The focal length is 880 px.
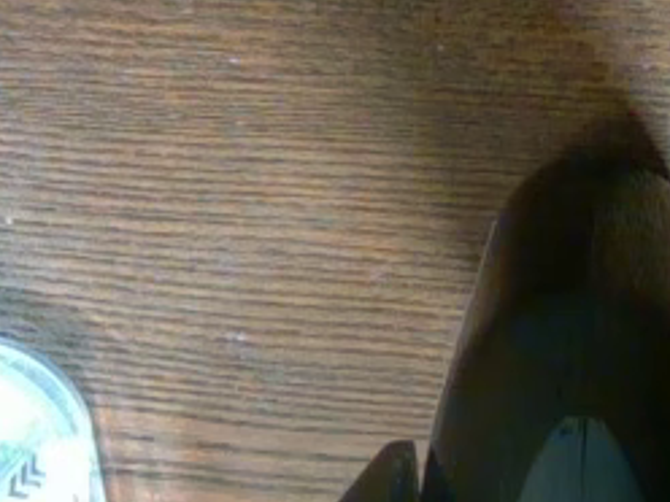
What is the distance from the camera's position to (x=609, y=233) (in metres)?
0.110

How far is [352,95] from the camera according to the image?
5.87 inches

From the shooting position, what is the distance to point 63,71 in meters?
0.163

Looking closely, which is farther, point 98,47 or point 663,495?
point 98,47

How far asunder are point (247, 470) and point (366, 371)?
0.120 feet

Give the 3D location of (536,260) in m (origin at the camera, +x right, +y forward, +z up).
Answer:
(0.025, 0.108, -0.001)

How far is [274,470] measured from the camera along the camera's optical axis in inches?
7.42

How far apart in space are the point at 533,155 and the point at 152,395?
92mm

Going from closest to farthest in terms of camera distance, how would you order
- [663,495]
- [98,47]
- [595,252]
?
[663,495], [595,252], [98,47]

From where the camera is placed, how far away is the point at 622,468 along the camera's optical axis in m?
0.079

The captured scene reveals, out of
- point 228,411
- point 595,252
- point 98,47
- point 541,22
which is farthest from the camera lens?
point 228,411

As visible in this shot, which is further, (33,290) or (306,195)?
(33,290)

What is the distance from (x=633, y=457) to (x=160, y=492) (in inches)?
5.42

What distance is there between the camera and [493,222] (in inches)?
5.95

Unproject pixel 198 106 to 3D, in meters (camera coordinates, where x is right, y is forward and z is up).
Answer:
(-0.022, 0.158, 0.025)

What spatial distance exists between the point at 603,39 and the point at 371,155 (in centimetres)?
4.4

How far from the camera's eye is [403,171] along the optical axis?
0.152 metres

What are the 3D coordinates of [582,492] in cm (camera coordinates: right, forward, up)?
(2.2, 7.8, -2.2)

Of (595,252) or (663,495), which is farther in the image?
(595,252)

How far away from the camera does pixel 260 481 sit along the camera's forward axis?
19.1 centimetres

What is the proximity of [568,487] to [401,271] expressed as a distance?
0.084 m

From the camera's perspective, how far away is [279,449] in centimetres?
18.6

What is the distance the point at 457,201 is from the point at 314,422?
5.6 centimetres
